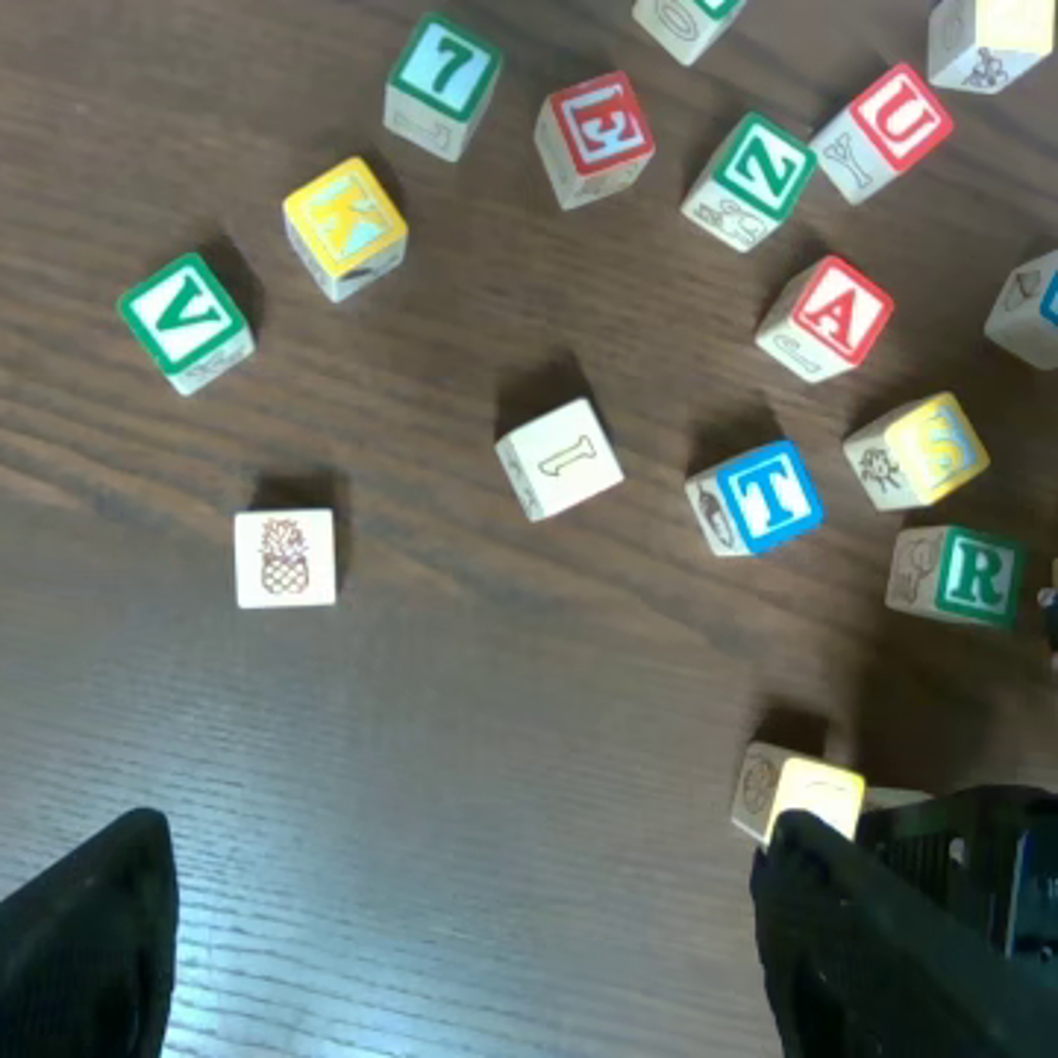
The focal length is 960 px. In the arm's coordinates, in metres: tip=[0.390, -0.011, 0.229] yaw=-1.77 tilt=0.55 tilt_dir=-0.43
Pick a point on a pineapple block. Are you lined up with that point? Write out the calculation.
Pineapple block: at (286, 539)
Where the gripper would land: (357, 681)
Gap right in the image ≈ -0.025 m
Gap up in the image ≈ 0.046 m
Image right, in the arm's axes = (cos(yaw), sin(yaw)) = (cos(-1.77), sin(-1.77)) = (-0.198, -0.980)
Image up, in the arm's axes = (-sin(yaw), cos(yaw)) = (0.980, -0.198)
Move = gap right · image right + gap up · image up = -0.025 · (-0.198, -0.980) + 0.046 · (0.980, -0.198) = (0.050, 0.015) m
New position = tip + move = (0.390, -0.011) + (0.050, 0.015) = (0.440, 0.004) m
Length of the move = √(0.050² + 0.015²) = 0.052 m
Lined up (within 0.02 m)? 0.052 ≥ 0.02, so no
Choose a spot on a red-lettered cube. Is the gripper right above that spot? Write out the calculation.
Red-lettered cube: at (827, 318)
Where the gripper would land: (357, 681)
Gap right in the image ≈ 0.155 m
Gap up in the image ≈ 0.126 m
Image right, in the arm's axes = (cos(yaw), sin(yaw)) = (cos(-1.77), sin(-1.77)) = (-0.198, -0.980)
Image up, in the arm's axes = (-sin(yaw), cos(yaw)) = (0.980, -0.198)
Move = gap right · image right + gap up · image up = 0.155 · (-0.198, -0.980) + 0.126 · (0.980, -0.198) = (0.093, -0.177) m
New position = tip + move = (0.390, -0.011) + (0.093, -0.177) = (0.483, -0.188) m
Length of the move = √(0.093² + (-0.177)²) = 0.200 m
Lined up (within 0.02 m)? 0.200 ≥ 0.02, so no
